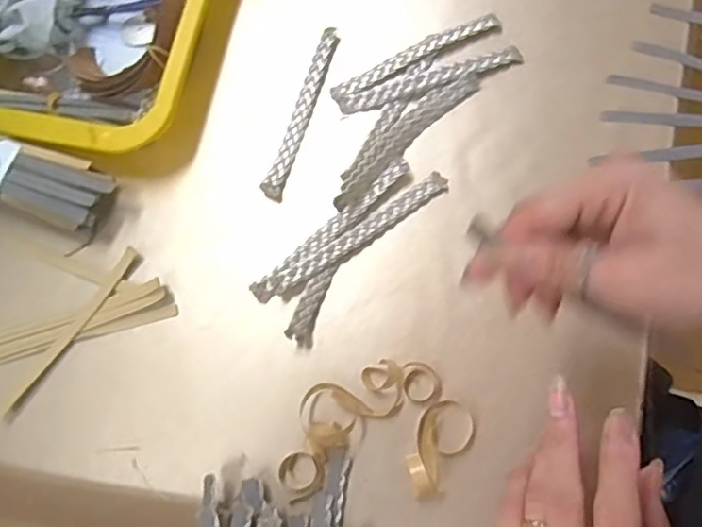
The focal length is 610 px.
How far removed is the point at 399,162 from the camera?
0.418m

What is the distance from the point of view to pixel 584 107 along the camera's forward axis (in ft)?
1.356

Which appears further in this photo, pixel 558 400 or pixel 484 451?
pixel 484 451

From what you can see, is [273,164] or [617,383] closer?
[617,383]

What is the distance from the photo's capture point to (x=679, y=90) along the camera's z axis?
0.416 metres

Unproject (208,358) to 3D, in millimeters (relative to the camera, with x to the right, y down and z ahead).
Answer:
(-92, 61, 408)

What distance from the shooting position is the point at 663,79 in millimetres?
417

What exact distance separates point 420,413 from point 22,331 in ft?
0.882

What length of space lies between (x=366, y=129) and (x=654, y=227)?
0.234 metres

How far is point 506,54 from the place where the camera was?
430mm

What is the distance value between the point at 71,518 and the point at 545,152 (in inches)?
14.81

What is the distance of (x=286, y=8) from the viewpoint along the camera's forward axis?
0.461 m

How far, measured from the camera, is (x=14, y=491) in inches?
15.45

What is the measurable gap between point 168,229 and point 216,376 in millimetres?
106

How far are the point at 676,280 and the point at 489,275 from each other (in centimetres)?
7.4

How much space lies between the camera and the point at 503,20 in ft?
1.442

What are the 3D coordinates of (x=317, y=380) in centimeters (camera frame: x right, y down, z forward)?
(-2.1, 7.4, 39.9)

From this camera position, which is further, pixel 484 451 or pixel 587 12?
pixel 587 12

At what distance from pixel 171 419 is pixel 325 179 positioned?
0.186 meters

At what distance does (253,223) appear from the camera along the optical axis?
1.400 ft

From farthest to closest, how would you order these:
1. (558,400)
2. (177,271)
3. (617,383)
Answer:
(177,271), (617,383), (558,400)

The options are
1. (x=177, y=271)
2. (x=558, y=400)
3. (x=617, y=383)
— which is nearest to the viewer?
(x=558, y=400)

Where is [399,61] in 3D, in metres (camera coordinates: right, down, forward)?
(0.036, -0.147, 0.438)
